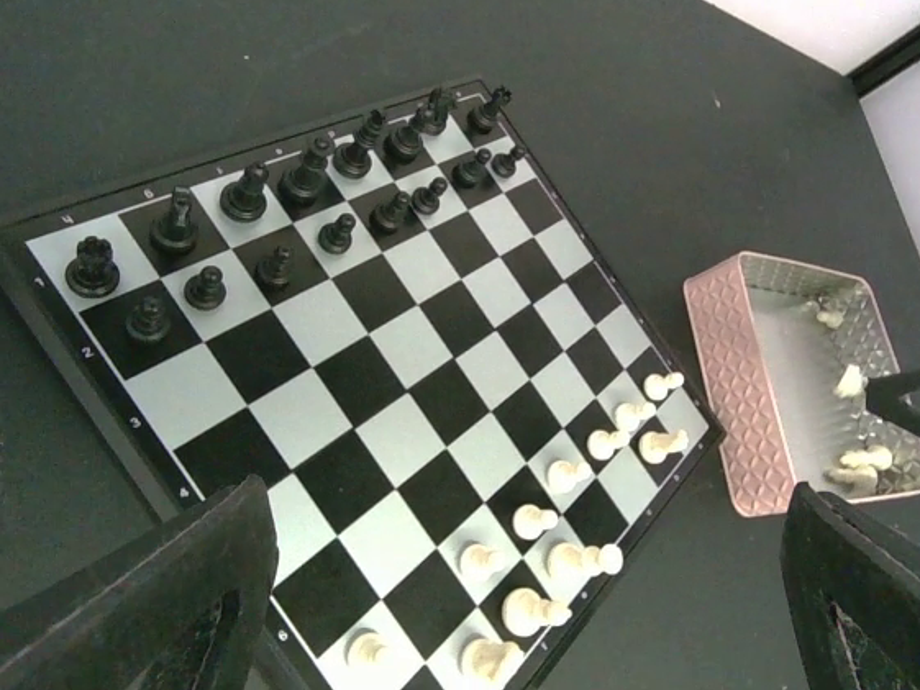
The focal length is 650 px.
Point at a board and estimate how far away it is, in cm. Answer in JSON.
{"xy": [402, 392], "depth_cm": 29.9}
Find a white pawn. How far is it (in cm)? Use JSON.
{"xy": [533, 520], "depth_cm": 30.2}
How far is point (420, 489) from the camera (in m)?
0.287
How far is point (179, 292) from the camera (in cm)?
26.2
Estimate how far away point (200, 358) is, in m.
0.257
